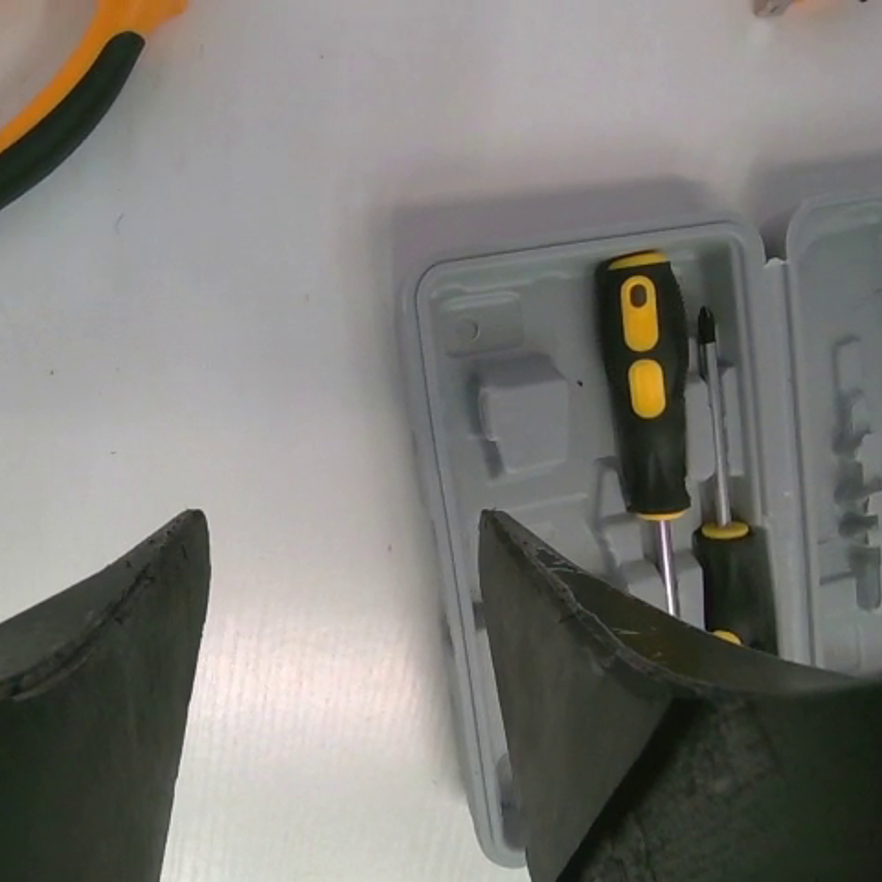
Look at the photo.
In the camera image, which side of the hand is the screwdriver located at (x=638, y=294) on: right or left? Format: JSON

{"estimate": "right"}

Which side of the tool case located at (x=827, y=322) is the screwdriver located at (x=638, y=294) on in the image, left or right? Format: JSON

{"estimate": "left"}

